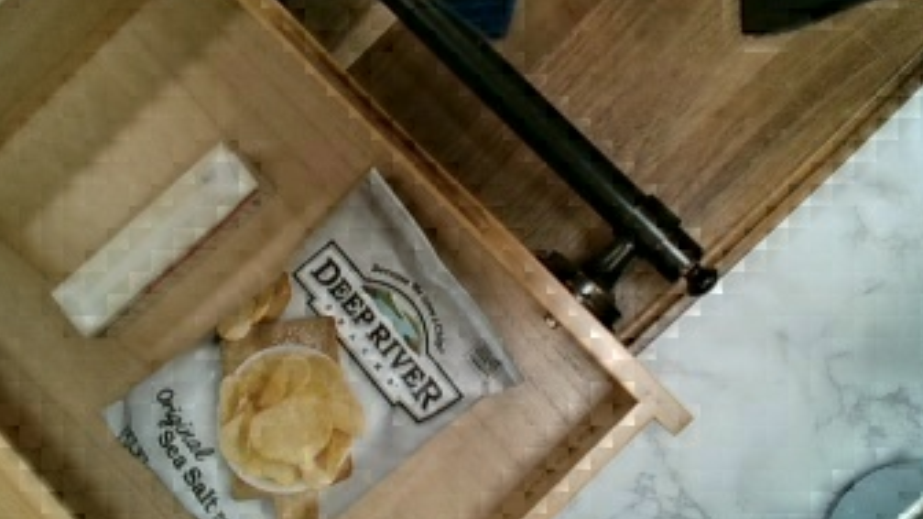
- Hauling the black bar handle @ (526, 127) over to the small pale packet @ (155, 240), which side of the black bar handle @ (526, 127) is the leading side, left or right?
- left
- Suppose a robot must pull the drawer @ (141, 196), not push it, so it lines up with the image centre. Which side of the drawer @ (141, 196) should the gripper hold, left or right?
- right
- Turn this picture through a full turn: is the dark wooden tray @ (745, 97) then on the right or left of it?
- right
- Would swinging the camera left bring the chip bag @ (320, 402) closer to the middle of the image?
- yes
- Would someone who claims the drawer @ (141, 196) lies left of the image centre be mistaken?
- no
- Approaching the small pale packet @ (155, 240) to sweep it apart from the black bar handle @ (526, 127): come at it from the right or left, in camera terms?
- right
